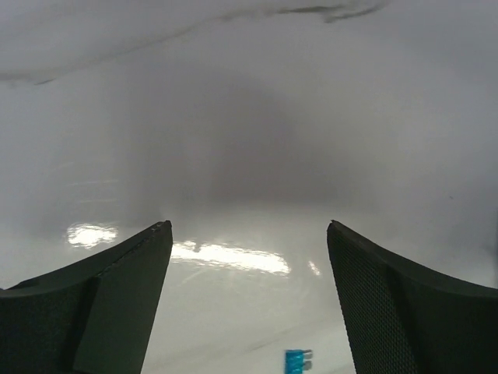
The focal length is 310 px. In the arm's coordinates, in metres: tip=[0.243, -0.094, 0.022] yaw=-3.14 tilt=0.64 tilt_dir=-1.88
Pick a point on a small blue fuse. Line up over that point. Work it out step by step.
Small blue fuse: at (298, 358)
Spot straight below the gripper: (231, 214)
Offset right in the picture ~ 0.044 m
Offset up in the picture ~ -0.107 m
Picture right, in the arm's axes = (cos(yaw), sin(yaw)) = (cos(-3.14), sin(-3.14)) = (-1.000, -0.002)
Picture up, in the arm's axes = (-sin(yaw), cos(yaw)) = (0.002, -1.000)
Move = offset right * picture right + offset up * picture up = 0.044 * (-1.000, -0.002) + (-0.107) * (0.002, -1.000) = (-0.044, 0.107) m
New position = tip + move = (0.243, -0.094) + (-0.044, 0.107) = (0.199, 0.013) m
Distance to move = sqrt((-0.044)**2 + 0.107**2) = 0.116 m
Lined up already (within 0.02 m)? 0.116 >= 0.02, so no
